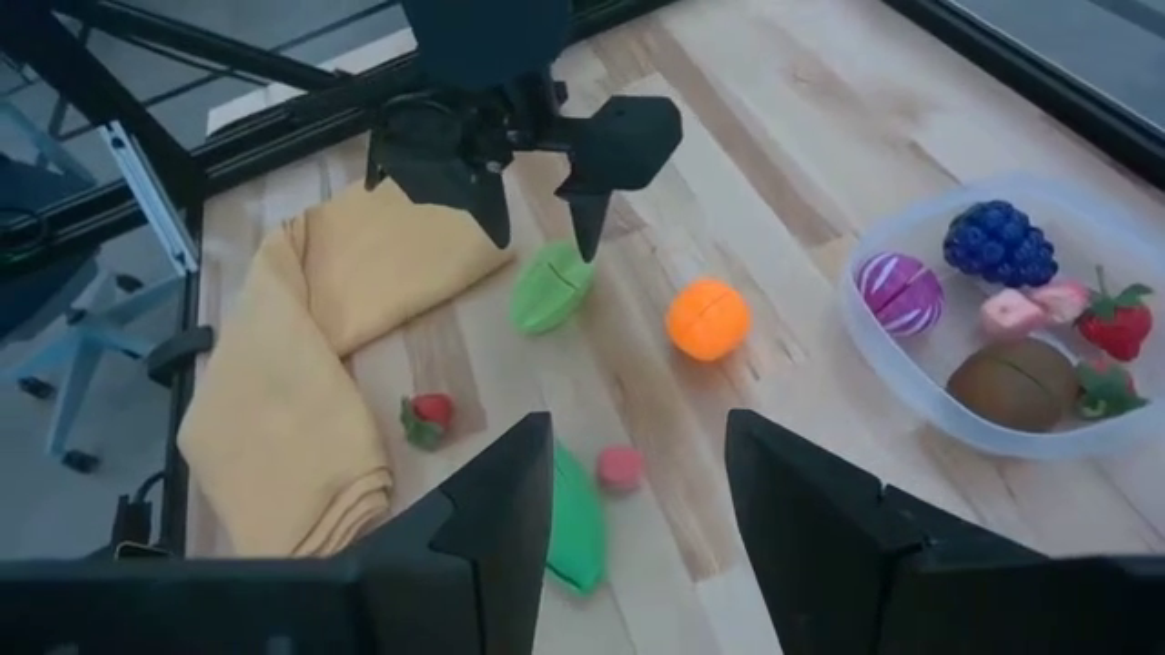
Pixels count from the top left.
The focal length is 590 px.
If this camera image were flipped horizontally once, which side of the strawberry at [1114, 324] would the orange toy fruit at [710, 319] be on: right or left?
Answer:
right
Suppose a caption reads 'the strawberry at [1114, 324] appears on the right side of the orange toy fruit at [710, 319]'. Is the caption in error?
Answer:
no
